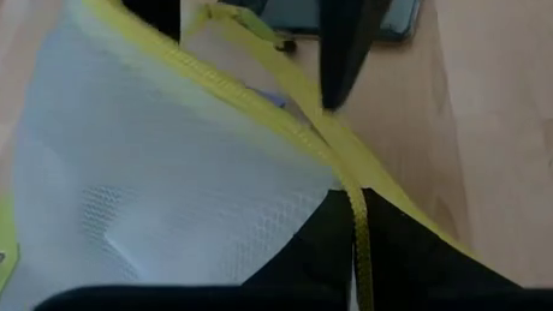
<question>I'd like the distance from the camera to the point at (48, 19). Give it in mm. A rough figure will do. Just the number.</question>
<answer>395</answer>
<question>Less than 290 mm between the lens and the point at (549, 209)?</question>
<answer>yep</answer>
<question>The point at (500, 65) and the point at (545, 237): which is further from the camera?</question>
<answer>point at (500, 65)</answer>
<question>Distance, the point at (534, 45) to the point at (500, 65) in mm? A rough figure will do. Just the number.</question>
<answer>23</answer>
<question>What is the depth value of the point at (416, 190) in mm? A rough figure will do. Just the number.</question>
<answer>205</answer>
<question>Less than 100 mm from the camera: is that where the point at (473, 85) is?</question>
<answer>nope</answer>
